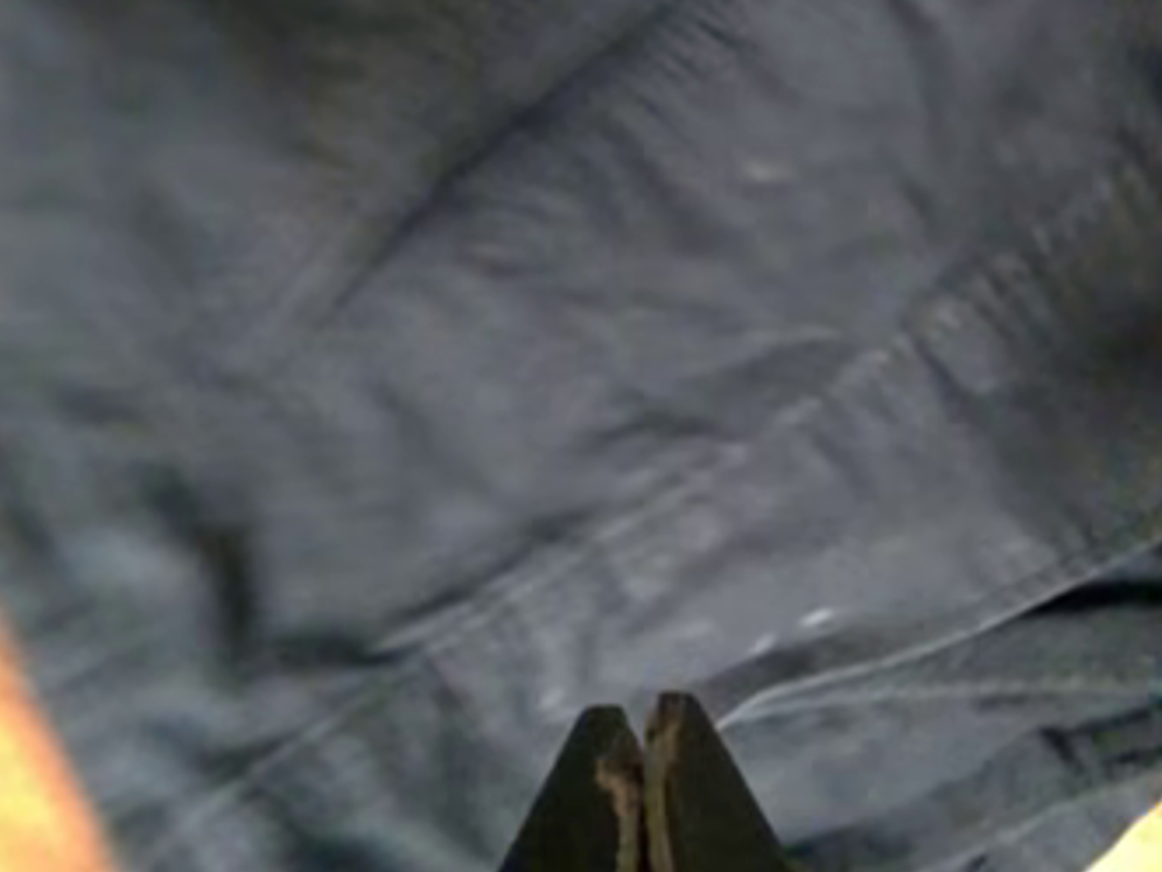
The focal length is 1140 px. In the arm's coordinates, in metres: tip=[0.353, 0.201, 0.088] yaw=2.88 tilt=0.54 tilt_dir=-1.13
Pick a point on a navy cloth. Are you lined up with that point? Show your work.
Navy cloth: at (803, 236)
Spot straight below the gripper: (831, 600)
Offset right in the image ≈ -0.006 m
Offset up in the image ≈ 0.055 m
Image right, in the arm's axes = (cos(yaw), sin(yaw)) = (cos(2.88), sin(2.88)) = (-0.966, 0.259)
Image up, in the arm's axes = (-sin(yaw), cos(yaw)) = (-0.259, -0.966)
Move = offset right * image right + offset up * image up = -0.006 * (-0.966, 0.259) + 0.055 * (-0.259, -0.966) = (-0.008, -0.055) m
New position = tip + move = (0.353, 0.201) + (-0.008, -0.055) = (0.345, 0.146) m
Length of the move = sqrt((-0.008)^2 + (-0.055)^2) = 0.056 m
Lined up (within 0.02 m)? 0.056 >= 0.02, so no
